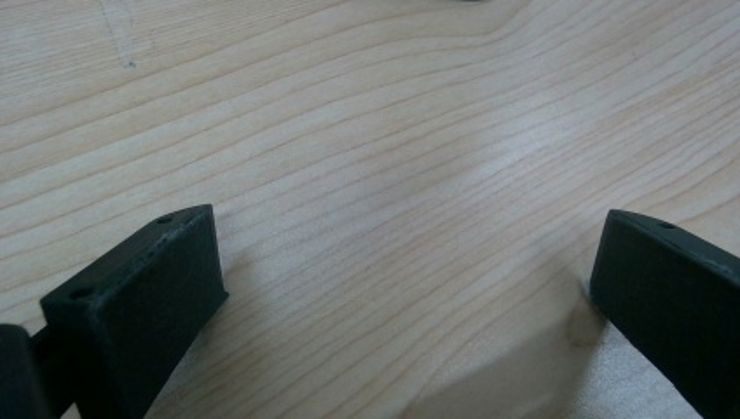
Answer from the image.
How far away from the viewer does the spot at pixel x=98, y=362 sit? (in centimeters) Answer: around 5.5 cm
From the spot at pixel x=98, y=362, how far is the spot at pixel x=463, y=295? (in centimeters) Answer: around 7.6 cm
hey which is further back, the spot at pixel x=243, y=156 or the spot at pixel x=702, y=367 Answer: the spot at pixel x=243, y=156
depth of the spot at pixel x=16, y=215
(in centimeters) Answer: around 10.3 cm
What's the depth to the table near x=376, y=175? (in centimeters) Answer: around 11.0 cm
Looking at this photo, what's the depth of the spot at pixel x=723, y=191? (in centimeters) Answer: around 11.1 cm
Note to self: check how much farther the spot at pixel x=463, y=295 is from the camera than the spot at pixel x=646, y=227. (in centimeters) Answer: around 2.5 cm
